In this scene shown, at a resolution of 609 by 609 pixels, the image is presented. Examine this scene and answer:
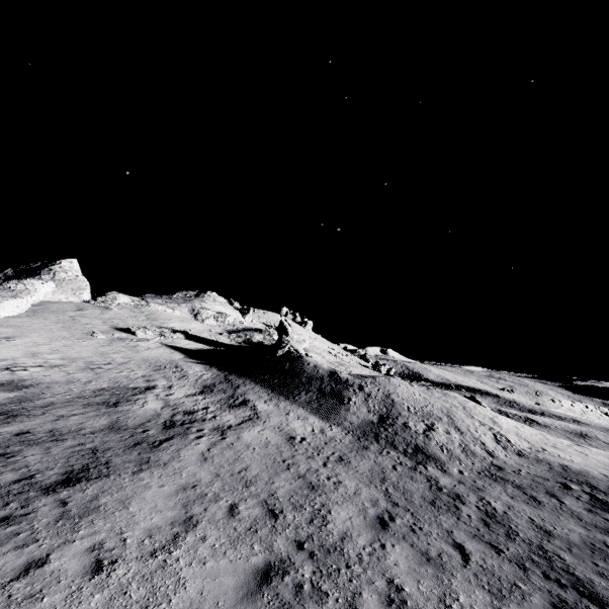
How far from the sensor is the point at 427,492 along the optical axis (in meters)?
11.4

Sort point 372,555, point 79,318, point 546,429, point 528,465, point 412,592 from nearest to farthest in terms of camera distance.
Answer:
point 412,592, point 372,555, point 528,465, point 79,318, point 546,429

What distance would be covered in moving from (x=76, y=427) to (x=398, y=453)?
13.9 meters

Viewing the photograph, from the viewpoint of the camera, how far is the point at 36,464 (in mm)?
9631

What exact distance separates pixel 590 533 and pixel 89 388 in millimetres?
22373

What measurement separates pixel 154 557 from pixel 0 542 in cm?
294

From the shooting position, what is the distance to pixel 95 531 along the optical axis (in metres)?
6.86

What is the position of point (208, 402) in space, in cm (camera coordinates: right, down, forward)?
(-578, 597, 1941)

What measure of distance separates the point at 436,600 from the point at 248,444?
9.01m

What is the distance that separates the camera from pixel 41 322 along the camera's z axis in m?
27.8

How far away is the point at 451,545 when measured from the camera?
26.7 feet

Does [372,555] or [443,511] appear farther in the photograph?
[443,511]

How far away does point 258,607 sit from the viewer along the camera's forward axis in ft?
18.1

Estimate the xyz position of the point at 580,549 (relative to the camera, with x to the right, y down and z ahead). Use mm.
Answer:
(7432, 6652, 8567)

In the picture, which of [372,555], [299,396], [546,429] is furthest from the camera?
[546,429]

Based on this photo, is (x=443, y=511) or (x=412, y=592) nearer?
(x=412, y=592)

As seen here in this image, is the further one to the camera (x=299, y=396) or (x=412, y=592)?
(x=299, y=396)

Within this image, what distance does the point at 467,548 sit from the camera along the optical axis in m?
8.08

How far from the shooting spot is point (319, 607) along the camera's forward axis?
569 cm

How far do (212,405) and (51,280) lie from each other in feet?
114

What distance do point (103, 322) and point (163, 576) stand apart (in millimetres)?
32207

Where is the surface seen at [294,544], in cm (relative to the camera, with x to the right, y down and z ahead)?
(-23, 565, 744)

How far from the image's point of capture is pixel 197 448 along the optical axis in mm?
12517
